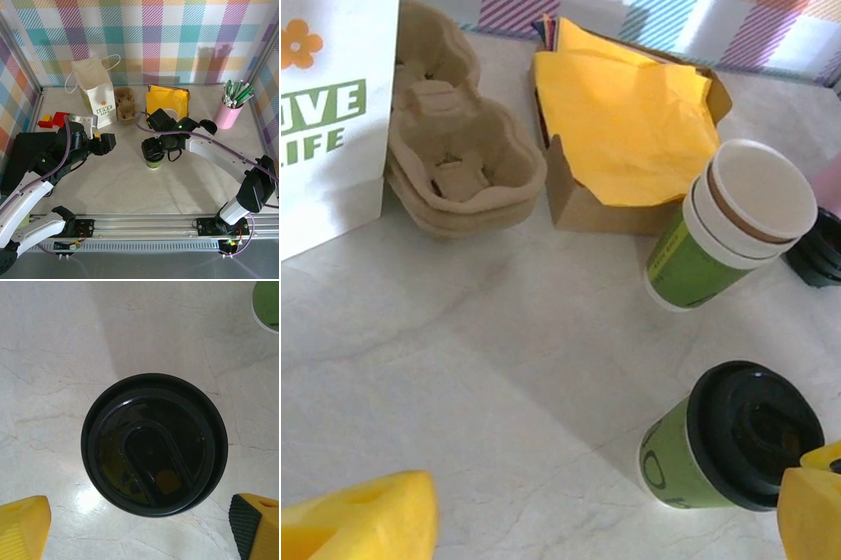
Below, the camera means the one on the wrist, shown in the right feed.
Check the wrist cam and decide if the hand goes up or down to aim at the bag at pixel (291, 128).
up

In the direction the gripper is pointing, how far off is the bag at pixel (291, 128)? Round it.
21 cm

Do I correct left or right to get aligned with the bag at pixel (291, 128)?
left

